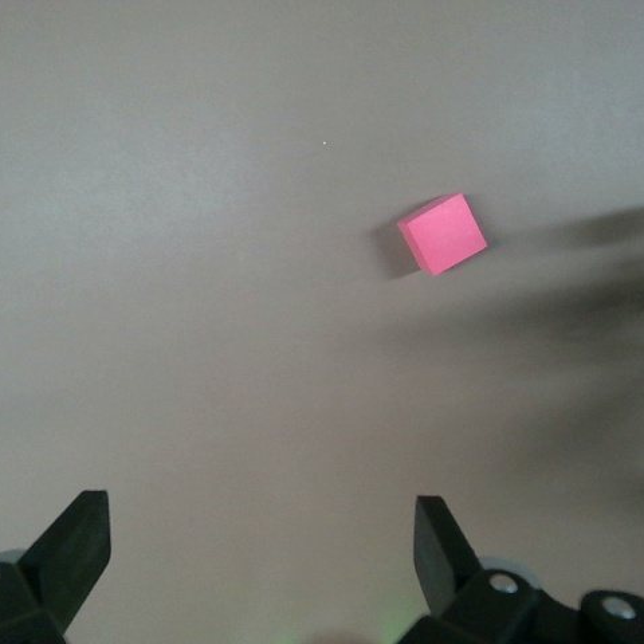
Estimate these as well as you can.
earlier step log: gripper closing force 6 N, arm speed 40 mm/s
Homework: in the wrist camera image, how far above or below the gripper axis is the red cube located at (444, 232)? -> 12.4 cm up
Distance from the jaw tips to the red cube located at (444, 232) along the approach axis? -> Roughly 35.2 cm
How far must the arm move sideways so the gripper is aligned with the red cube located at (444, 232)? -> 15.5 cm right
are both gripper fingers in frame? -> Yes, both fingers are partly in view.
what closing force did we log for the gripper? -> The logged closing force was 6 N.
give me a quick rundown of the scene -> A small pink block sits on a plain grey surface, right of centre in the upper half. Dark gripper parts show at the bottom left and bottom right. There are soft shadows on the right side and a faint green glow near the bottom edge.
